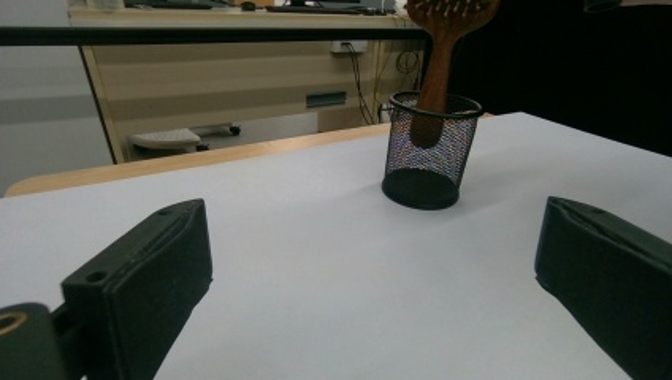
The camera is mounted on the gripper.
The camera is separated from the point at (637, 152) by 50.6 cm.
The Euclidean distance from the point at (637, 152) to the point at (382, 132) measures 38.1 cm.
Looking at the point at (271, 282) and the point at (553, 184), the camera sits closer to the point at (271, 282).
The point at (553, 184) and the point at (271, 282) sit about 34.7 cm from each other.
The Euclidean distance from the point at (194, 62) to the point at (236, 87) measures 18.4 cm.
